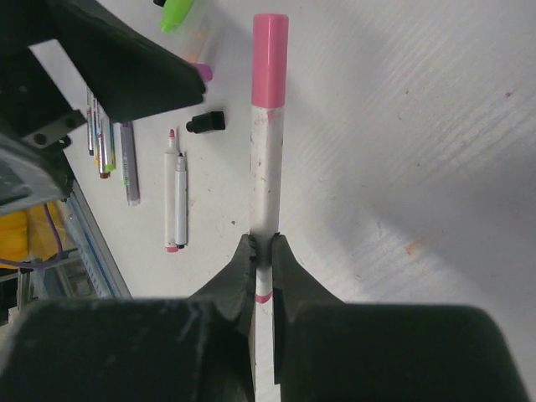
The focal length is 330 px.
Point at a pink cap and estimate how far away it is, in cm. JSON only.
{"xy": [270, 27], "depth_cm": 10.5}
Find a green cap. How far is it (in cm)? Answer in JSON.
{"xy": [176, 14], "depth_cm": 23.6}
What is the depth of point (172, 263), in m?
0.321
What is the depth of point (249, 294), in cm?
8.4
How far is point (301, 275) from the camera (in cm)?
9.7
